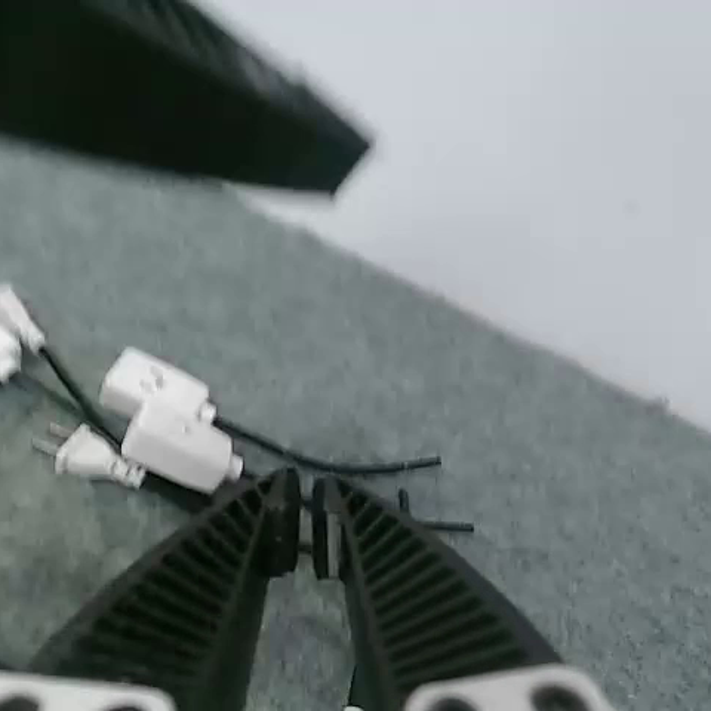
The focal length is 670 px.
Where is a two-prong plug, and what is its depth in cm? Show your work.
Location: (85, 455)
Opposite edges: (33, 441), (124, 459)
Apparent size = √((124 - 33)² + (459 - 441)²) = 93 px
True size ≈ 4.5 cm
Depth = focal length · true size / apparent size = 670 · 4.5 / 93 = 32.4 cm
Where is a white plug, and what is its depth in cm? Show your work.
Location: (181, 448)
Opposite edges: (132, 420), (236, 479)
Apparent size = √((236 - 132)² + (479 - 420)²) = 120 px
True size ≈ 5.7 cm
Depth = focal length · true size / apparent size = 670 · 5.7 / 120 = 31.8 cm
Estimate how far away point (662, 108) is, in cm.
40.3
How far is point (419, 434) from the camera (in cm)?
40.5
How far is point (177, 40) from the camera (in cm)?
14.6
